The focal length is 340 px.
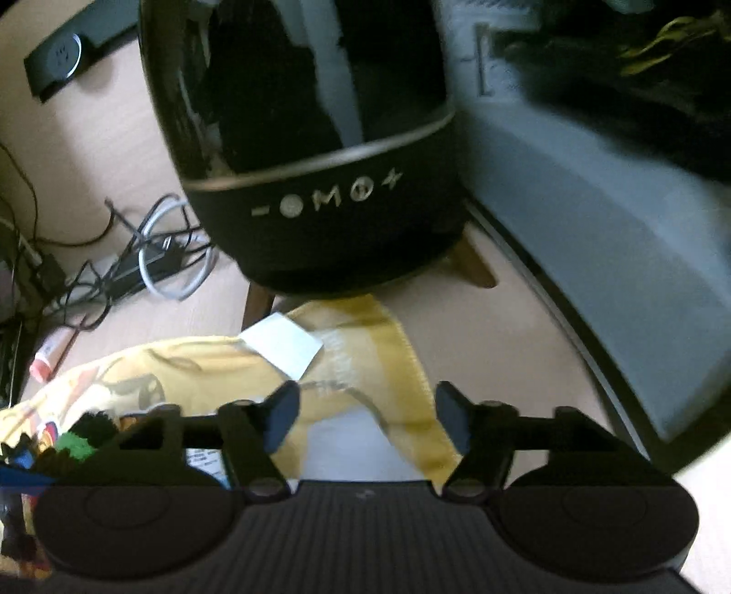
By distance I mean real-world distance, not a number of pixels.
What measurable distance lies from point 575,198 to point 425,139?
111mm

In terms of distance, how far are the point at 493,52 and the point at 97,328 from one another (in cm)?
58.7

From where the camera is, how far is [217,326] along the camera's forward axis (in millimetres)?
305

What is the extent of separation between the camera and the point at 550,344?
23.0cm

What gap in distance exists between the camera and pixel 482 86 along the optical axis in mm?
312

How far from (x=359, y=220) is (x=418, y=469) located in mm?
147

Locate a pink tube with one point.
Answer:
[50, 352]

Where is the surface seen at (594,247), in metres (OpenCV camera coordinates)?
(0.147, -0.039, 0.183)

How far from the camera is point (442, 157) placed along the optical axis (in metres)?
0.193

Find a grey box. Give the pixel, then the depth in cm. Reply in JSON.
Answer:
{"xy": [594, 229], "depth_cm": 18.0}

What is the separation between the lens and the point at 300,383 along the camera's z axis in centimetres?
24.0

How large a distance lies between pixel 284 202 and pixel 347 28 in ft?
0.320

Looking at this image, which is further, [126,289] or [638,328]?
[126,289]

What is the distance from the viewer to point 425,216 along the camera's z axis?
0.209 meters

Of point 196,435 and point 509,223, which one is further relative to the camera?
point 509,223

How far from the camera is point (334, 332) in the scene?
0.825 ft

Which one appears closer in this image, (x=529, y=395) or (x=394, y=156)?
(x=394, y=156)

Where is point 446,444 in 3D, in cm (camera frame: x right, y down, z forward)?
(4.8, 8.3, 19.1)

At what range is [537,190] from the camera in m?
0.225

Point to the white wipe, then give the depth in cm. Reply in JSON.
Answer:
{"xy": [347, 439], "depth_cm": 20.0}
